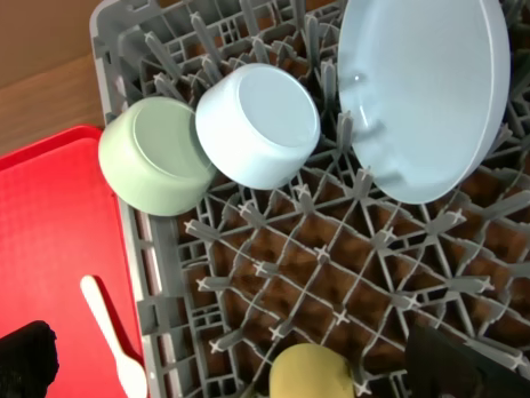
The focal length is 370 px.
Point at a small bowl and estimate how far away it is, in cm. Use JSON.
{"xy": [257, 120], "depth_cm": 30.9}
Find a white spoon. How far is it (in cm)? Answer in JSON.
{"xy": [130, 371], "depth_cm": 40.2}
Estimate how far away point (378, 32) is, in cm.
31.5
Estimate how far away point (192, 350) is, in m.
0.384
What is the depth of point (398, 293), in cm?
34.6
